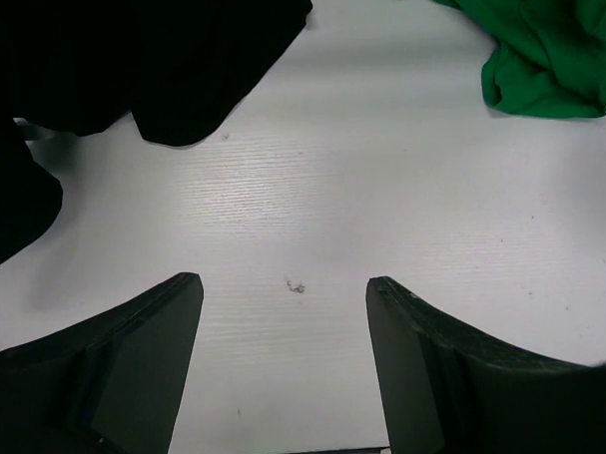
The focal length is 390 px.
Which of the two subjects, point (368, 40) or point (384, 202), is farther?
point (368, 40)

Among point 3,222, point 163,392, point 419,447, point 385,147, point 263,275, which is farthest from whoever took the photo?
point 385,147

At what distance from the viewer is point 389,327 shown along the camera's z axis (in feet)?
0.378

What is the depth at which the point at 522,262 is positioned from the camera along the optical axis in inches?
14.26

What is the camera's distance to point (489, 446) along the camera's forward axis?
0.199ft

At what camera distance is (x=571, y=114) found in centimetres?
38.9

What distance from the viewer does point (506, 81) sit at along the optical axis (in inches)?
15.40

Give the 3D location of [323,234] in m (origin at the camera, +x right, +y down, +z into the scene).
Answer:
(0.019, 0.008, 0.363)

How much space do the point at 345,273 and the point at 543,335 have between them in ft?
0.612

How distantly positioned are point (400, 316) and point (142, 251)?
1.006ft

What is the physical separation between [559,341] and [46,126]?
460mm

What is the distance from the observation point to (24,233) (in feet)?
0.954

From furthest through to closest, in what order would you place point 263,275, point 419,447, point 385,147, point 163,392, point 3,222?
point 385,147, point 263,275, point 3,222, point 163,392, point 419,447

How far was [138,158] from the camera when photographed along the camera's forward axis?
0.372 metres

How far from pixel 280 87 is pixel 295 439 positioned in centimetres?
32.7

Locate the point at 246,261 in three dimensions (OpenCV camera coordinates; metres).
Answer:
(-0.052, 0.032, 0.356)

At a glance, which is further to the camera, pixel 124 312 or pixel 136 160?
pixel 136 160

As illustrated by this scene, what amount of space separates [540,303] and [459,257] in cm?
8.4

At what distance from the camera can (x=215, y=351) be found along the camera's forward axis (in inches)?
13.38

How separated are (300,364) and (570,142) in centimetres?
34.0

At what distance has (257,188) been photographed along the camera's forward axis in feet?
1.213

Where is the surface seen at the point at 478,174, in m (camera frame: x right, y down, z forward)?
(0.169, -0.051, 0.379)
